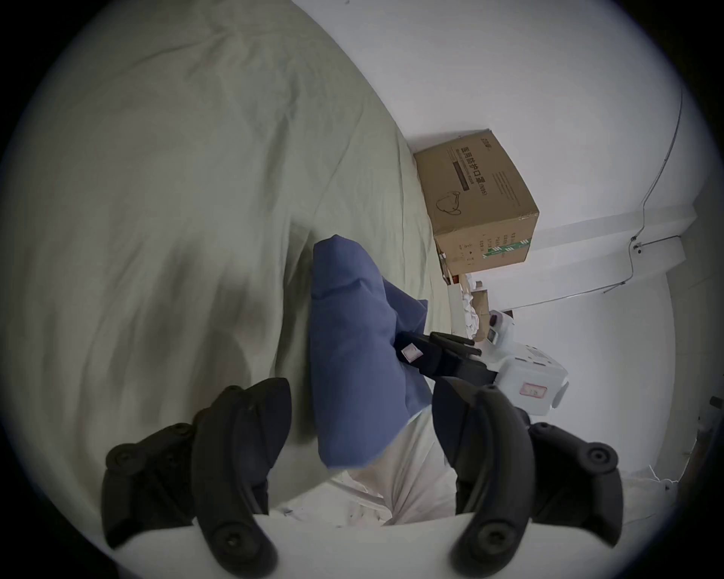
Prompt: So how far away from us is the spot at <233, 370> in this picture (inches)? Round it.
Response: 4 inches

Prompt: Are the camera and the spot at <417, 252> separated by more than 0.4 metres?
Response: yes

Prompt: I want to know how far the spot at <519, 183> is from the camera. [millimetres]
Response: 709 millimetres

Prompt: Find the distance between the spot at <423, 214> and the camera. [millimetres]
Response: 744 millimetres

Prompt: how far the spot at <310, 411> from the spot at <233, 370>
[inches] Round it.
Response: 3 inches

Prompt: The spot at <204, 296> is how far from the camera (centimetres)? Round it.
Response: 10 centimetres

